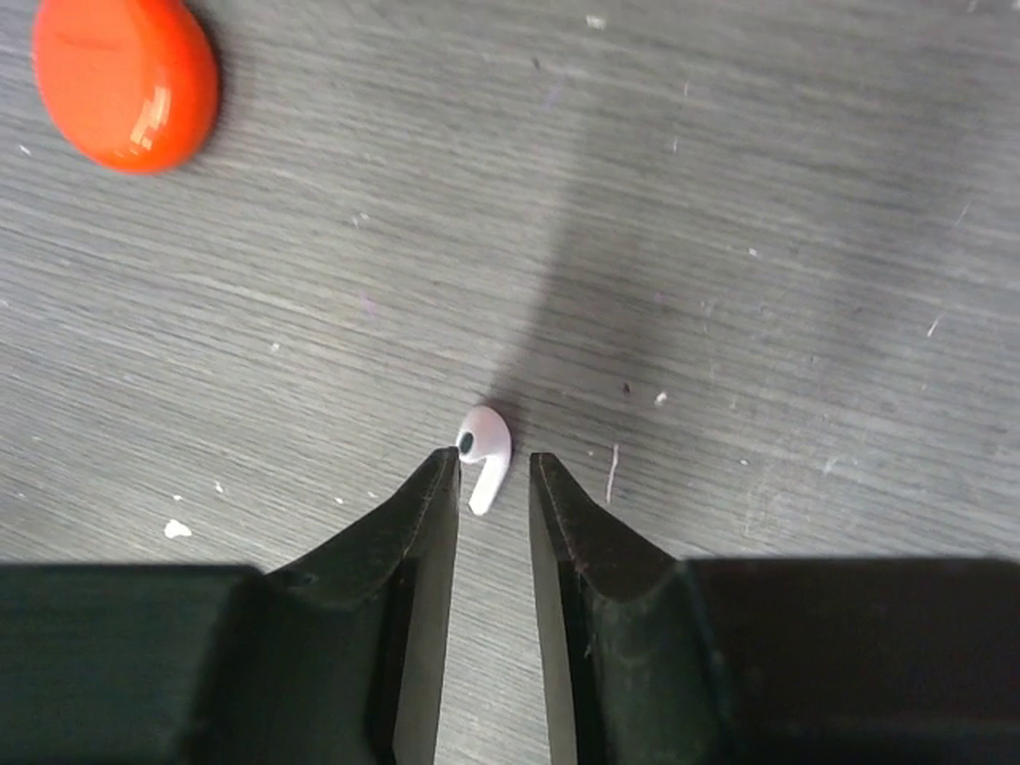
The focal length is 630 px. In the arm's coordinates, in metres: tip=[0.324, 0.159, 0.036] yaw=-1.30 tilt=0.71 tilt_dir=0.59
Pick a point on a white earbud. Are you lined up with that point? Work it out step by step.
White earbud: pixel (483, 439)
Spot straight below the gripper: (515, 437)
Error right in the picture ≈ -0.008 m
Error up in the picture ≈ 0.000 m
Picture right, in the arm's axes = (cos(yaw), sin(yaw)) = (cos(-1.30), sin(-1.30)) = (0.267, -0.964)
Picture up, in the arm's axes = (-sin(yaw), cos(yaw)) = (0.964, 0.267)
Move = error right · picture right + error up · picture up = -0.008 · (0.267, -0.964) + 0.000 · (0.964, 0.267) = (-0.002, 0.008) m
Target = tip + move = (0.324, 0.159) + (-0.002, 0.008) = (0.322, 0.167) m
Length of the move = √((-0.002)² + 0.008²) = 0.008 m
Lined up (within 0.02 m)? 0.008 < 0.02, so yes
